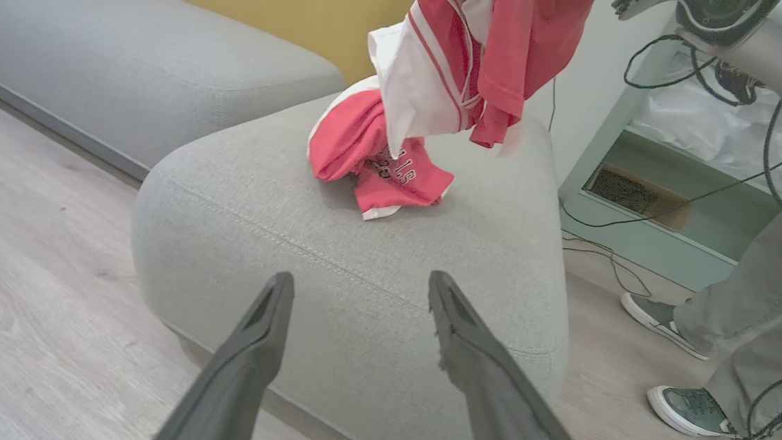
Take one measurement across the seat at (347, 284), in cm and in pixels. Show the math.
Real size ≈ 53.5 cm
Edge pixels: (133, 261), (567, 309)
Size in pixels = √((567 − 133)² + (309 − 261)²) = 437 px
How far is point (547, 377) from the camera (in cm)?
32.3
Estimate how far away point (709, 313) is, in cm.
86.1
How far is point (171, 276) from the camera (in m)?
0.42
